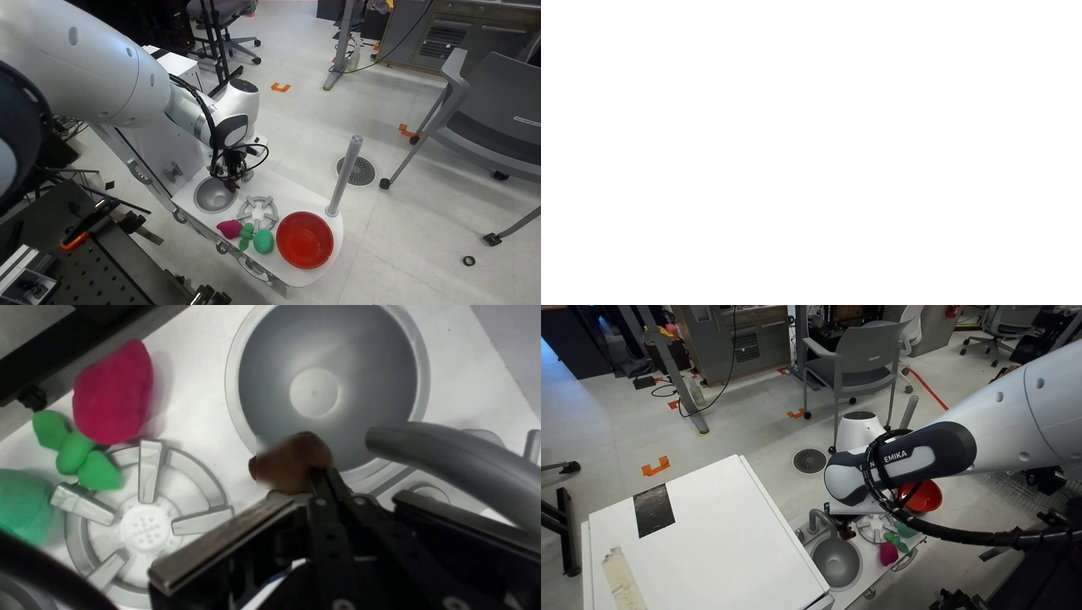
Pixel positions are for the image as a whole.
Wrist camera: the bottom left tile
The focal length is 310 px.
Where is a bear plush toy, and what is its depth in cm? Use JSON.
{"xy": [292, 464], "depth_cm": 16.6}
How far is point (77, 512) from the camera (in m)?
0.234
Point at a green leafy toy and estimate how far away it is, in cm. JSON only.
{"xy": [74, 449], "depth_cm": 23.7}
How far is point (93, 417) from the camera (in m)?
0.211
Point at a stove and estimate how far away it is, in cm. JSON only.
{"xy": [145, 525], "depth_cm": 24.8}
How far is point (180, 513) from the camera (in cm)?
24.9
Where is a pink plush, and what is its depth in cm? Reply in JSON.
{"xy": [112, 393], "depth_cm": 20.9}
